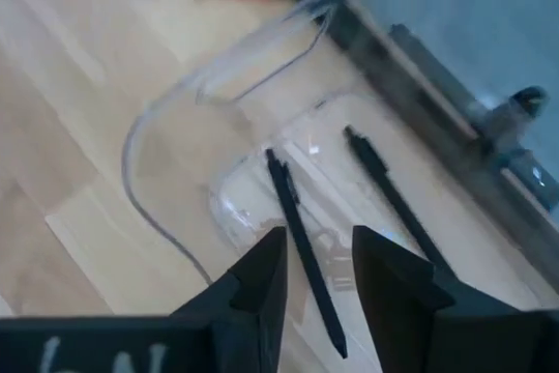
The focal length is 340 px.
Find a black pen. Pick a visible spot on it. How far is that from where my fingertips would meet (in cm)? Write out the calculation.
Where the fingertips would meet: pixel (324, 242), depth ~ 10.9 cm
Black pen: pixel (277, 167), depth ~ 23.9 cm
Ahead = object depth - fingertip depth = 23.9 - 10.9 = 13.0 cm
Right of the fingertips ~ -2.0 cm
Down from the fingertips ~ -3.1 cm
Distance = sqrt(ahead**2 + right**2 + down**2) = sqrt(13.0**2 + (-2.0)**2 + (-3.1)**2) = 13.5 cm
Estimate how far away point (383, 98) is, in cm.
25.5
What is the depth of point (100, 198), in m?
0.235
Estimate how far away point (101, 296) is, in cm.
22.5
